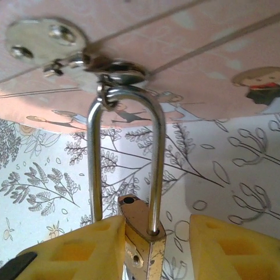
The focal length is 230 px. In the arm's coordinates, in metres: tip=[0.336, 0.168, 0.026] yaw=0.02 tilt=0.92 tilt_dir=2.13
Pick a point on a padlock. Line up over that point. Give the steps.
Padlock: pixel (141, 248)
Where the gripper would land: (158, 226)
Gap right in the image ≈ -0.005 m
Gap up in the image ≈ -0.008 m
Image right, in the arm's axes = (cos(yaw), sin(yaw)) = (cos(0.02), sin(0.02)) = (1.000, 0.020)
Image up, in the arm's axes = (-sin(yaw), cos(yaw)) = (-0.020, 1.000)
Move = gap right × image right + gap up × image up = -0.005 × (1.000, 0.020) + (-0.008) × (-0.020, 1.000) = (-0.005, -0.008) m
Goal = tip + move = (0.336, 0.168) + (-0.005, -0.008) = (0.331, 0.160) m
Length of the move = √((-0.005)² + (-0.008)²) = 0.009 m
Lined up already (within 0.02 m)? 0.009 < 0.02, so yes
